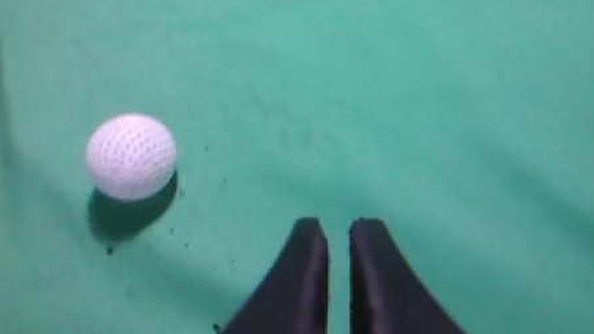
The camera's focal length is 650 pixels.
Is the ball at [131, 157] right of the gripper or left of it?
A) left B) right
A
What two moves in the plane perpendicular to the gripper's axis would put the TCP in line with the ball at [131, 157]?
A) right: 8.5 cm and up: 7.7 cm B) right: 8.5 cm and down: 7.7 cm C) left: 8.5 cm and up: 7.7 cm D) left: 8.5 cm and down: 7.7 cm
D
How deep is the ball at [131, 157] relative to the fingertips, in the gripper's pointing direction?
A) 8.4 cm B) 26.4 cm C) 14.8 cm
C
